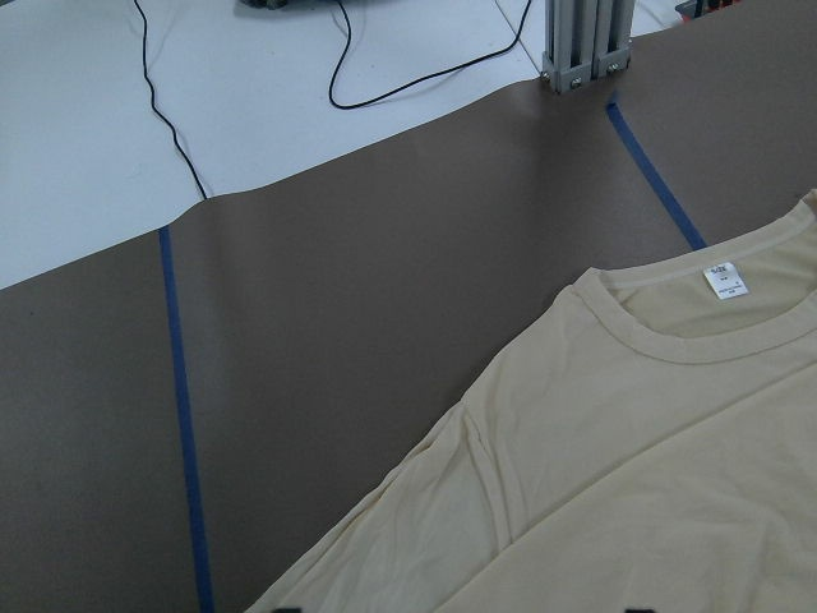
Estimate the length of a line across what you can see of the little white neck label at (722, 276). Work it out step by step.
Real size ≈ 2.4 cm
Edge pixels: (717, 266), (734, 296)
Size in pixels = sqrt((734 - 717)^2 + (296 - 266)^2) = 34 px
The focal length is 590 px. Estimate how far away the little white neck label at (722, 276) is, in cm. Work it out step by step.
Distance = focal length * real size / size in pixels = 590 * 2.4 / 34 = 41.6 cm
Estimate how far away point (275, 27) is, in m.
0.80
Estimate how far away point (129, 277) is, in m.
0.52
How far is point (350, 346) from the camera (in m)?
0.44
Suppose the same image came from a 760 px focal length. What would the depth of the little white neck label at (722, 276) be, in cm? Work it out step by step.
Distance = focal length * real size / size in pixels = 760 * 2.4 / 34 = 53.6 cm
